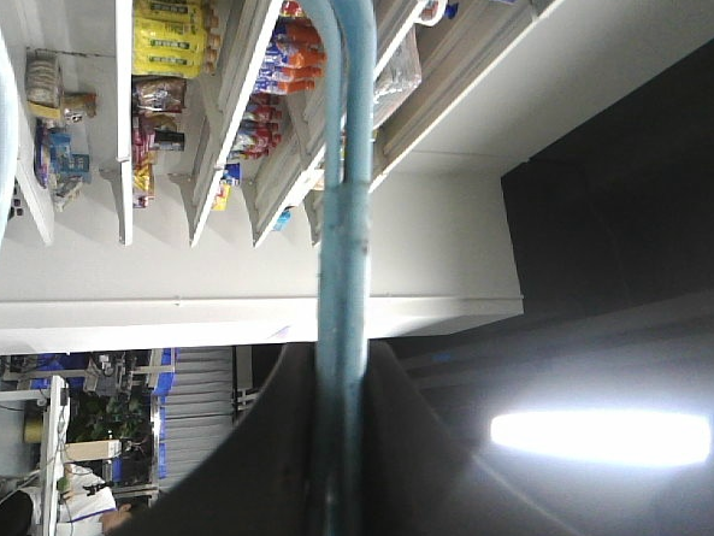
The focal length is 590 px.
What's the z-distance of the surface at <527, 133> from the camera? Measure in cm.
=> approx. 294.7 centimetres
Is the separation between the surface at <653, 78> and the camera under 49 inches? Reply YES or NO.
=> NO
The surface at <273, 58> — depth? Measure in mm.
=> approx. 1507 millimetres
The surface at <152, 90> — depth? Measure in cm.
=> approx. 187.4 centimetres
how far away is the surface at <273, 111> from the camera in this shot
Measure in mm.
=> approx. 1997 millimetres
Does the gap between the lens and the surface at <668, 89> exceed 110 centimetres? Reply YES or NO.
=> YES
